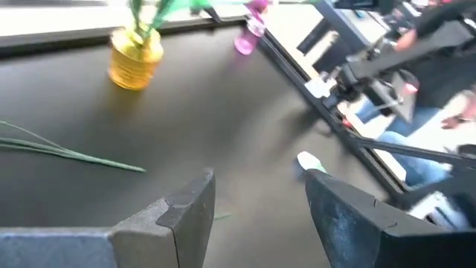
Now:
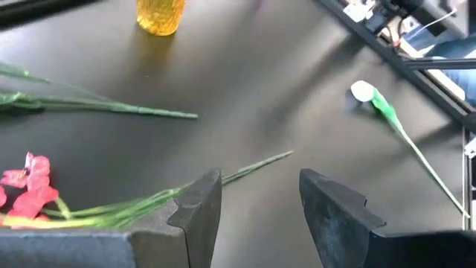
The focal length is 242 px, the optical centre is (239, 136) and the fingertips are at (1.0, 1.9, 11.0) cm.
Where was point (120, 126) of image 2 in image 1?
[64, 170]
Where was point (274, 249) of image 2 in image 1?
out of view
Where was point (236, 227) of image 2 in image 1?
out of view
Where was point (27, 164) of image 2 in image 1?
out of view
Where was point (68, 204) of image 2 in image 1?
out of view
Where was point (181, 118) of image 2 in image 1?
[128, 170]
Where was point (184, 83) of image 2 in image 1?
[140, 136]
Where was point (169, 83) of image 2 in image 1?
[124, 134]
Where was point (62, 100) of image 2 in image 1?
[9, 141]
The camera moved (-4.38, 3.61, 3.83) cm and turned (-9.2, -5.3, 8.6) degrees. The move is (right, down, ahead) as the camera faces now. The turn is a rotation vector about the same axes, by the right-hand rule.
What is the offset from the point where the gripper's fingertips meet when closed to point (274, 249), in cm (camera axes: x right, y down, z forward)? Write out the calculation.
Match in image 1: out of view, so can't triangulate
Estimated depth ≈ 28.5 cm
Right of the camera ≈ 4.1 cm
Down from the camera ≈ 13.5 cm
Offset = (right, down, depth) − fingertips = (4.1, 13.5, 28.5) − (1.0, 1.9, 11.0) = (3.1, 11.6, 17.5) cm
Would the fingertips close on that exact spot? no
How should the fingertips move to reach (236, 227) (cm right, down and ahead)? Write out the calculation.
Match in image 1: out of view, so can't triangulate
Estimated depth ≈ 28.1 cm
Right of the camera = (x − centre x) × depth ÷ focal length = (236 − 239) × 28.1 ÷ 242 = -0.3 cm
Down from the camera = (y − centre y) × depth ÷ focal length = (227 − 136) × 28.1 ÷ 242 = 10.6 cm
Offset = (right, down, depth) − fingertips = (-0.3, 10.6, 28.1) − (1.0, 1.9, 11.0) = (-1.3, 8.7, 17.1) cm
Would the fingertips close on that exact spot? no
